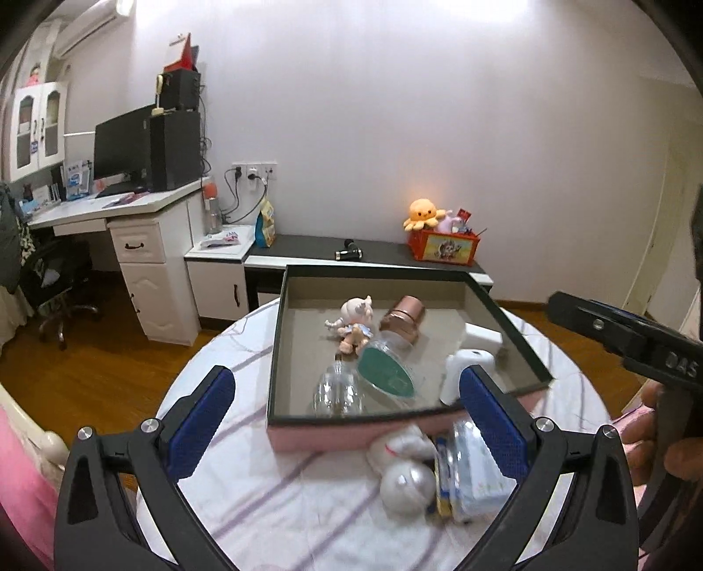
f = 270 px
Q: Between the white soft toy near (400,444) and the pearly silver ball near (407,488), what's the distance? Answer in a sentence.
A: They're about 3.6 cm apart.
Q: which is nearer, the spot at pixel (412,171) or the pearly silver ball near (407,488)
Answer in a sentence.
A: The pearly silver ball near (407,488) is nearer.
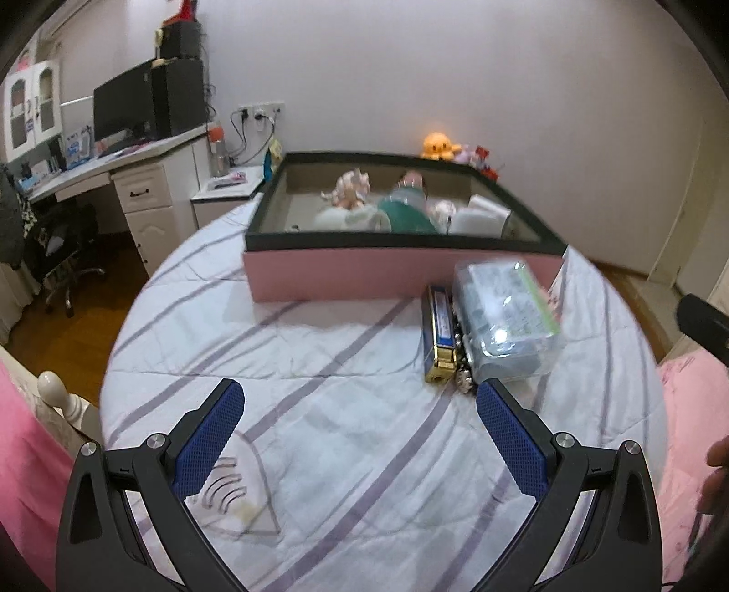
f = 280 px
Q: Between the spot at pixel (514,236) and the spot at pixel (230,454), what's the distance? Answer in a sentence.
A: They're about 33.9 cm apart.
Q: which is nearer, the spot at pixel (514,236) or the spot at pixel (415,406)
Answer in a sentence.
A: The spot at pixel (415,406) is nearer.
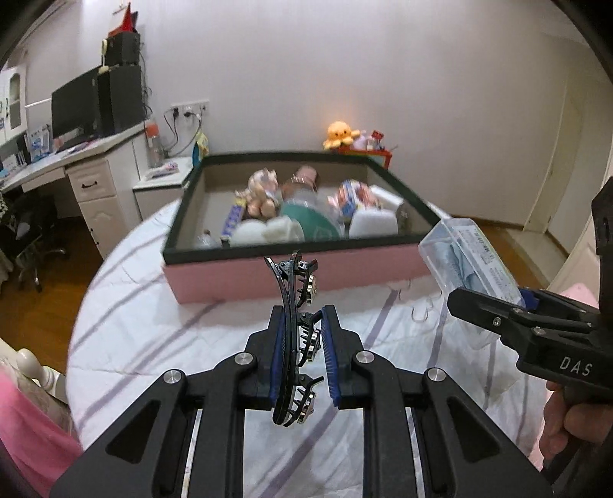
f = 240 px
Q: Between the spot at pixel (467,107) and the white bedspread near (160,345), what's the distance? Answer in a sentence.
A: They're about 205.1 cm apart.
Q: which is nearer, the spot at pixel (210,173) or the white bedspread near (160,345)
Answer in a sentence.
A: The white bedspread near (160,345) is nearer.
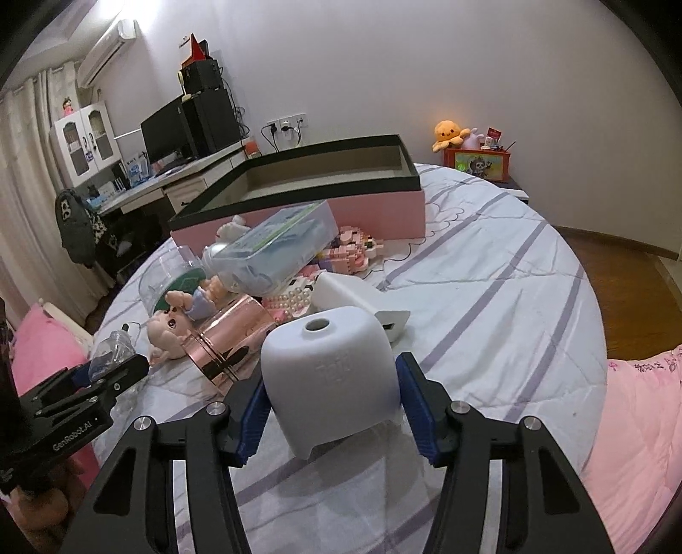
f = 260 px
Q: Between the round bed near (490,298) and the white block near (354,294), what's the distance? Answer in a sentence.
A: They're about 9.9 cm apart.
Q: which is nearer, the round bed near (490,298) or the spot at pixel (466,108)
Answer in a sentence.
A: The round bed near (490,298) is nearer.
